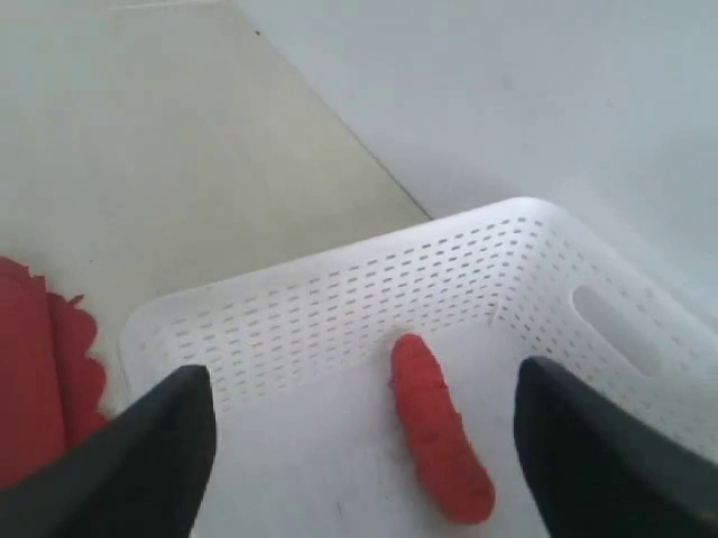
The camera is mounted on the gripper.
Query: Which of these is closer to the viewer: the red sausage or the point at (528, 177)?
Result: The red sausage.
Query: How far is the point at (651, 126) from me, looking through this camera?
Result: ~24.2 cm.
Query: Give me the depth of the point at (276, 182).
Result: ~43.8 cm.
